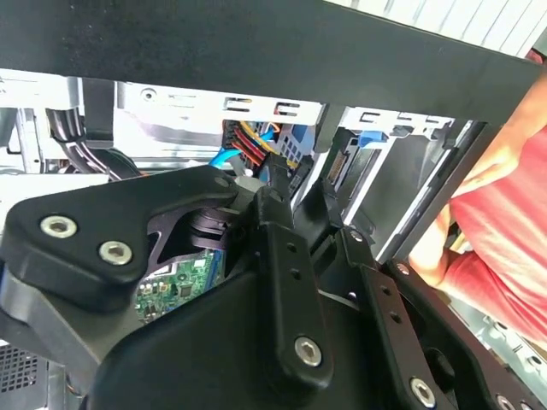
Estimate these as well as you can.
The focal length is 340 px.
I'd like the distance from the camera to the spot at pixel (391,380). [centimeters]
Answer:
6.8 centimeters
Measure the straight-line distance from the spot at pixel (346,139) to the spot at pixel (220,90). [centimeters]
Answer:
9.7 centimeters
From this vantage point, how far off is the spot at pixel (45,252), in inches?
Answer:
2.5 inches
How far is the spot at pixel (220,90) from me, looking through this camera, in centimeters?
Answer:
12.0 centimeters
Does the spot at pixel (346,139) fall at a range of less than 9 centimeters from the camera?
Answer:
Nope
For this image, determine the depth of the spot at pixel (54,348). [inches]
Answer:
2.7 inches
